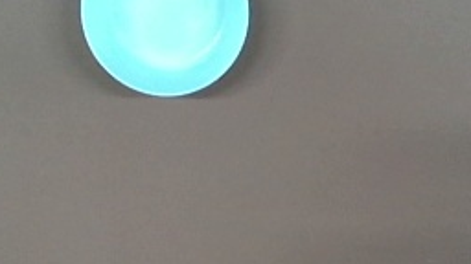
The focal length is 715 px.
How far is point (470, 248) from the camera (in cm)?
62.6
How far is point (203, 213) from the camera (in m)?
0.608
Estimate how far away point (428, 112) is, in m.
0.586
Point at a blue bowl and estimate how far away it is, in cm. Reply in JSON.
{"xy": [166, 11], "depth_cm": 55.3}
